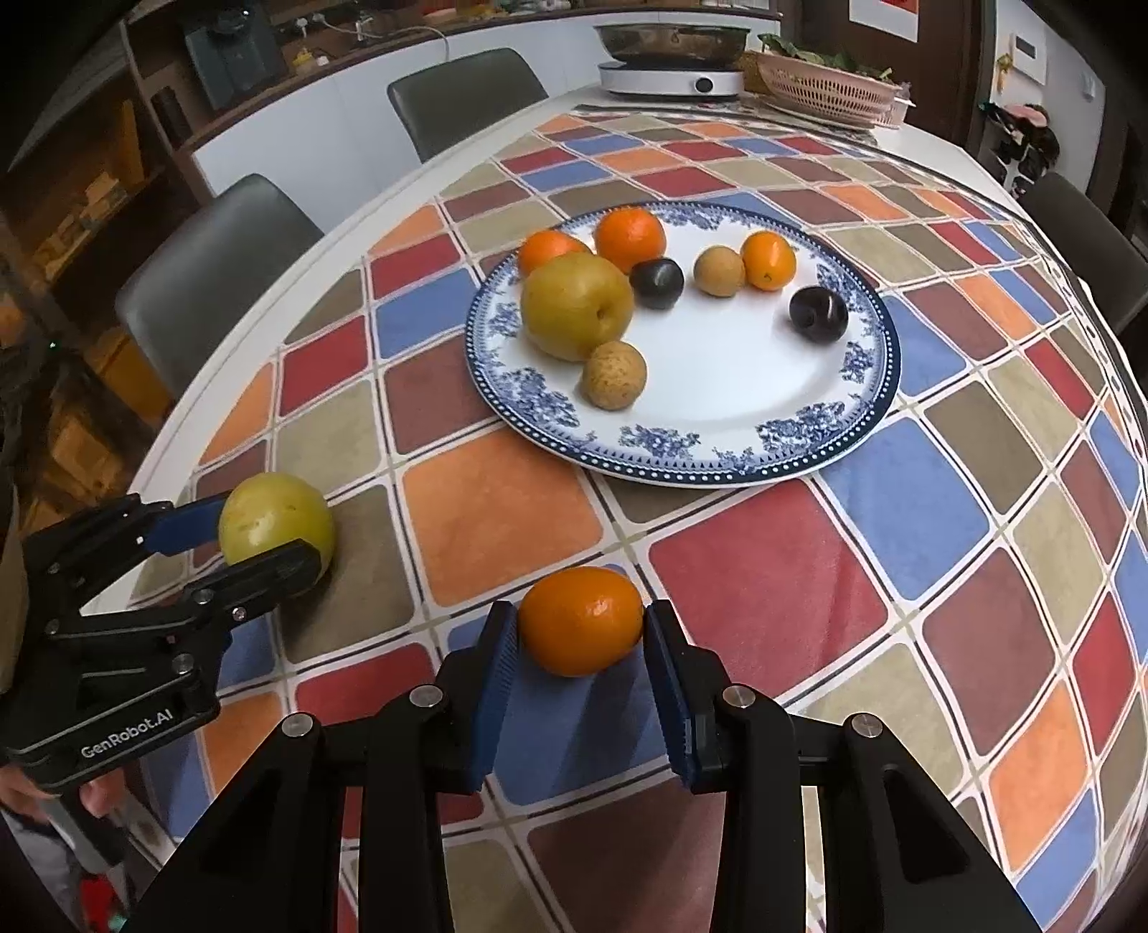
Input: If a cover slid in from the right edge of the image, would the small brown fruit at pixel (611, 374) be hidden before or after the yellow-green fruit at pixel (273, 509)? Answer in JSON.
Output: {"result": "before"}
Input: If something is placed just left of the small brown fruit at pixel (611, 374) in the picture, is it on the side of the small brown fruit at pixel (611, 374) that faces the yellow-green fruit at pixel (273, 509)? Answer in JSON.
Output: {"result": "yes"}
